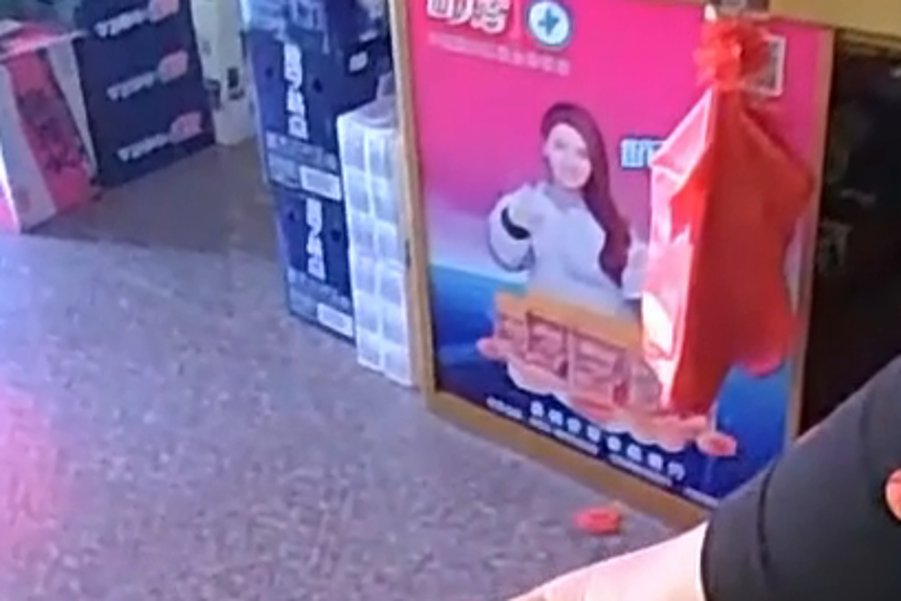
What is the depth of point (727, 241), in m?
1.346
